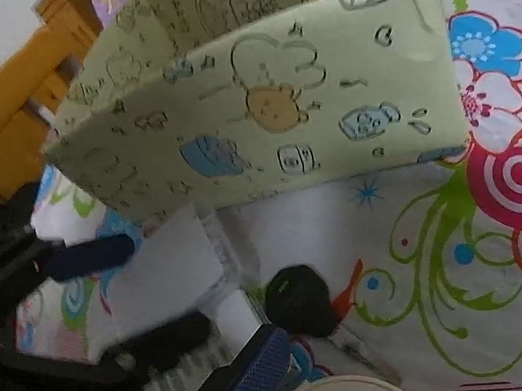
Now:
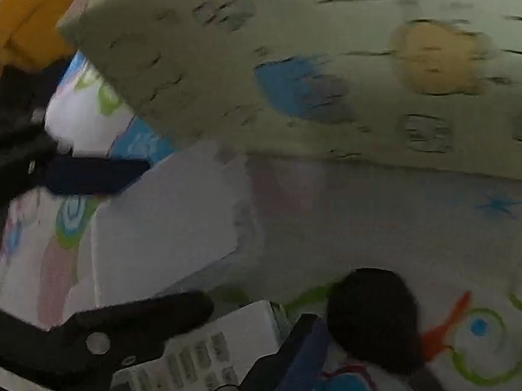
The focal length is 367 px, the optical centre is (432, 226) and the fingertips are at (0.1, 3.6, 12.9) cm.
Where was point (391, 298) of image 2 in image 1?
[305, 284]
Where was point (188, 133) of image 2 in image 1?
[152, 213]
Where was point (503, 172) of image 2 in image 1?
[362, 167]
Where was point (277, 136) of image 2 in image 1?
[214, 193]
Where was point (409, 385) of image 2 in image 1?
[333, 342]
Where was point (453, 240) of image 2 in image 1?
[342, 228]
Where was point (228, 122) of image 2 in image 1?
[176, 195]
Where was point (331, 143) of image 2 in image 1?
[247, 186]
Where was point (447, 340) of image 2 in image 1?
[352, 299]
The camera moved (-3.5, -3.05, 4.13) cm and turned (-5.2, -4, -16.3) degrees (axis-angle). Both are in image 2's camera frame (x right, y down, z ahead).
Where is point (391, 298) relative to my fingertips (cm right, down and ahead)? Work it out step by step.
In image 1: (305, 284)
Lens distortion: small
Corrected for the turn = (305, 284) rotated by (5.2, 4, 16.3) degrees = (327, 217)
Parallax in y = 217 - 298 = -81 px
Pixels from centre = 217 - 226 = -9 px
Depth = (focal length * move down - pixels from centre * move ahead) / parallax = (367 * (-3.05) - (-9) * 4.13) / (-81) = (-1119.35 - (-37.17)) / (-81) = -1082.18 / (-81) = 13.4 cm
Right of the camera = (x - centre x) * depth / focal length = (391 - 432) * 13.4 / 367 = -1.5 cm
Down from the camera = (y - centre y) * depth / focal length = (298 - 226) * 13.4 / 367 = 2.6 cm
From the fingertips = (right, down, depth) - fingertips = (-1.5, 2.6, 13.4) - (0.1, 3.6, 12.9) = (-1.6, -1.0, 0.5) cm
Between the fingers? maybe
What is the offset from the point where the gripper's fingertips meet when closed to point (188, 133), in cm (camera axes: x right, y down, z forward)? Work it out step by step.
In image 1: (152, 213)
Lens distortion: too large to triangulate
Estimated depth ≈ 11.8 cm
Right of the camera ≈ -9.6 cm
Down from the camera ≈ -3.7 cm
From the fingertips = (right, down, depth) - fingertips = (-9.6, -3.7, 11.8) - (0.1, 3.6, 12.9) = (-9.7, -7.3, -1.1) cm
Between the fingers? no
